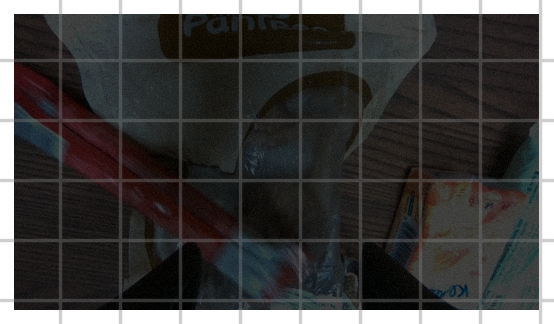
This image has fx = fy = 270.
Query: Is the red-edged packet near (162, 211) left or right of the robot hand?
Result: left
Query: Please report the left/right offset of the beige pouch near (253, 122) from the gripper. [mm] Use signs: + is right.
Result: -9
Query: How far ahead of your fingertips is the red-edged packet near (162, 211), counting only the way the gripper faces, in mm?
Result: 23
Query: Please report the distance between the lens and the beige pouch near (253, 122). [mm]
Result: 108
